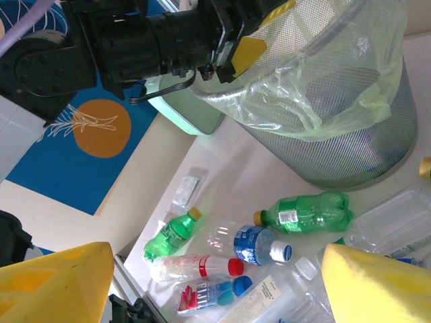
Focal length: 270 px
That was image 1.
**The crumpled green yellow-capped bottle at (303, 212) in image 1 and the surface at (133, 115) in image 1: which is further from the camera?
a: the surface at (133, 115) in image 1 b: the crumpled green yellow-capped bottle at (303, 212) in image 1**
a

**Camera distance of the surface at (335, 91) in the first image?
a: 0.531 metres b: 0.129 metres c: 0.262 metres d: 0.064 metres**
c

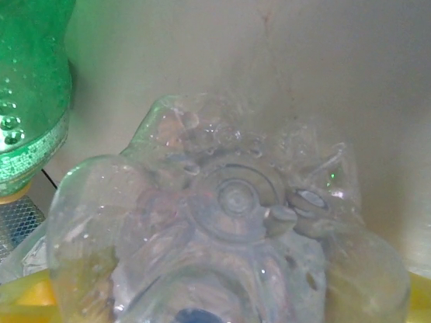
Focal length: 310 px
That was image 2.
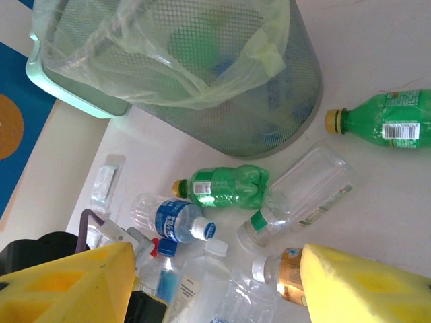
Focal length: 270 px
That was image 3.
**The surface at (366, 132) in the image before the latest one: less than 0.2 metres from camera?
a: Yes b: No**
a

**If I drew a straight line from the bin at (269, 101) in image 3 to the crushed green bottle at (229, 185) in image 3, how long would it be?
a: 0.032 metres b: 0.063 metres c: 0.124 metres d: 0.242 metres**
c

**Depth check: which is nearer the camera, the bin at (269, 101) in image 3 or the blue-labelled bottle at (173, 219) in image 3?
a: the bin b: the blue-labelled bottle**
a

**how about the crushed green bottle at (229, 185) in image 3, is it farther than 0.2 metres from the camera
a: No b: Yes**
b

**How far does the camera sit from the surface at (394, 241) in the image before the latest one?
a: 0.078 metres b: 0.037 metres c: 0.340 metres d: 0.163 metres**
a

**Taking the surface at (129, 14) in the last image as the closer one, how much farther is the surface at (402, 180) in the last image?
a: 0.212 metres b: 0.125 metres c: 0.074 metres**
b

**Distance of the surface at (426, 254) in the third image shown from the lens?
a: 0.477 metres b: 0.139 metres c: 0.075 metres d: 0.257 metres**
d

